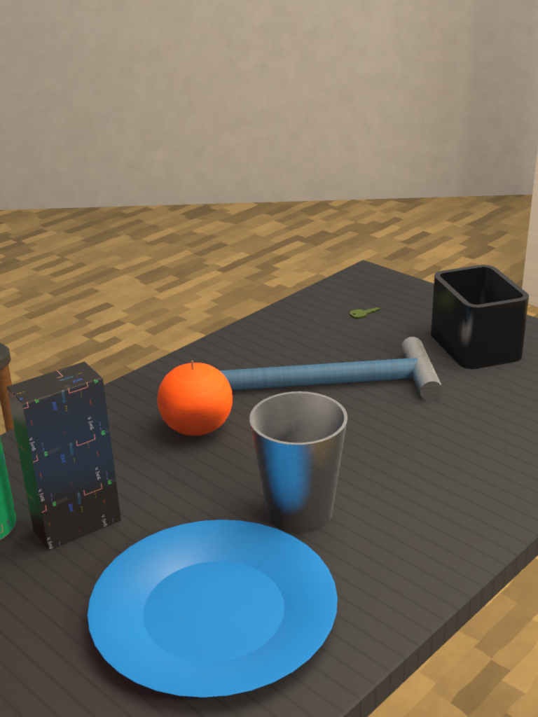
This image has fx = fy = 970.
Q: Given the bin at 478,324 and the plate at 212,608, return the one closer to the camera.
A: the plate
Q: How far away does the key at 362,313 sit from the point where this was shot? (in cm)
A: 133.1 cm
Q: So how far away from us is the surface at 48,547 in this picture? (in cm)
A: 91.9 cm
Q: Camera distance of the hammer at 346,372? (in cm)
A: 116.0 cm
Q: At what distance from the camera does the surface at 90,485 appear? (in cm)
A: 91.8 cm
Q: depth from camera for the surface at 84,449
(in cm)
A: 89.7 cm
